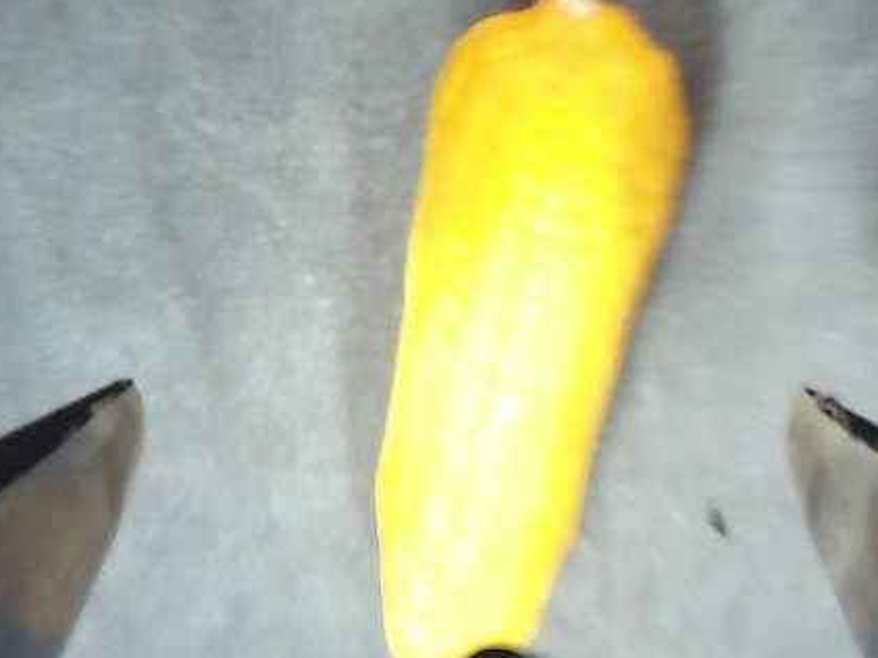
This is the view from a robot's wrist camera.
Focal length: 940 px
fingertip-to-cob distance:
27 mm
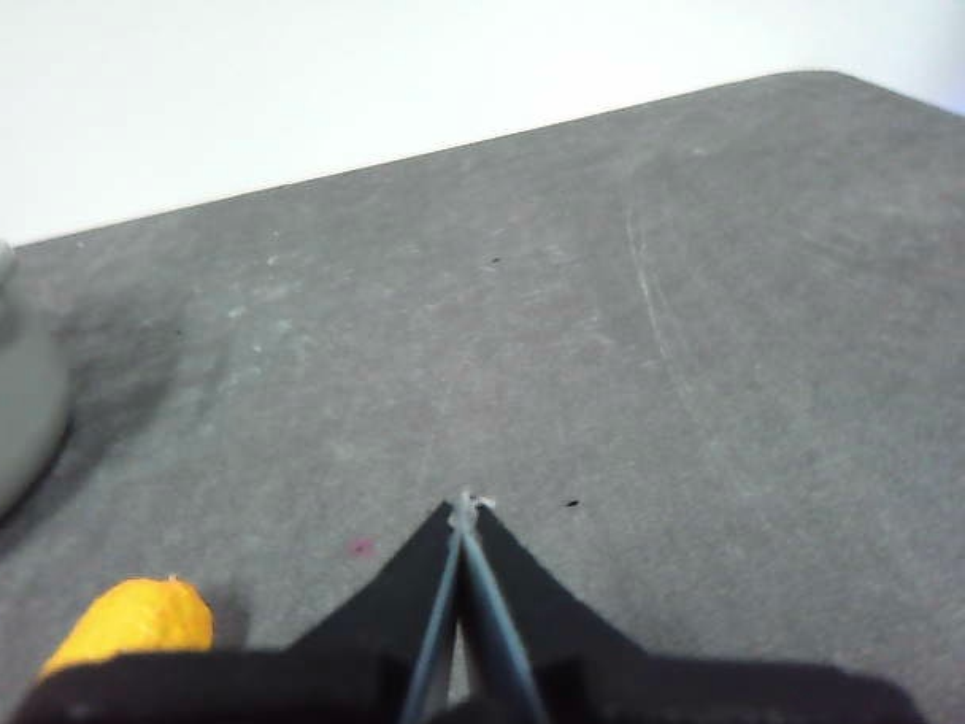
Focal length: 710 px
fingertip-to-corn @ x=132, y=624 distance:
152 mm
